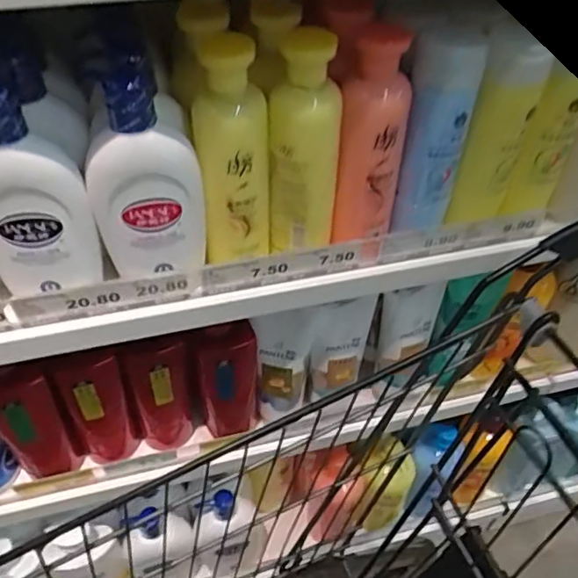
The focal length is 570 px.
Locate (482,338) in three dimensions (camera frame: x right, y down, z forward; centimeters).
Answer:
(17.4, 4.5, 51.5)

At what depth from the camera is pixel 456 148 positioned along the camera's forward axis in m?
0.517

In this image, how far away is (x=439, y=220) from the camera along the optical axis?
575 millimetres

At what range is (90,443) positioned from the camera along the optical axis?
0.714 metres

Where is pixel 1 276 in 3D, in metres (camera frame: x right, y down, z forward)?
(-0.244, -0.011, 0.488)

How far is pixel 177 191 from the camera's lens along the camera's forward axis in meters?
0.470

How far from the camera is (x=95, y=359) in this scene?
599 millimetres

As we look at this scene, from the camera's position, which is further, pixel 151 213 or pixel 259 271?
pixel 259 271

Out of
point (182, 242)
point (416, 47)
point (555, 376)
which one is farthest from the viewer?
point (555, 376)

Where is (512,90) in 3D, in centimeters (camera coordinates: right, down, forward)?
(18.9, -16.7, 48.5)

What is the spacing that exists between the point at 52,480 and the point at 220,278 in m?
0.386

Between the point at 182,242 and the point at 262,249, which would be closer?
the point at 182,242

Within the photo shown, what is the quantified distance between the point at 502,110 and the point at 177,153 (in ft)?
0.924

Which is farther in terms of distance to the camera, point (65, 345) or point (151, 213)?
point (65, 345)

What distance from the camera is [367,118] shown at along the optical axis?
478mm

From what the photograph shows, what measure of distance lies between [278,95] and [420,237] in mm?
208

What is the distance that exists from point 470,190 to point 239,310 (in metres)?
0.255

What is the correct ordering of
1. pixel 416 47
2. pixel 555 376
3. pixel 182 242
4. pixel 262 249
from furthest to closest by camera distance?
1. pixel 555 376
2. pixel 262 249
3. pixel 182 242
4. pixel 416 47

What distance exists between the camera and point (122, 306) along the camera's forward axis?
0.533 meters

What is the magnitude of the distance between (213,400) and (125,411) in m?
0.109

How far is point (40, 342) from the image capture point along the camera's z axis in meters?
0.529

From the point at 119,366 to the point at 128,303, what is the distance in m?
0.120

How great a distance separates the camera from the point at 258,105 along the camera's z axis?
1.528 feet
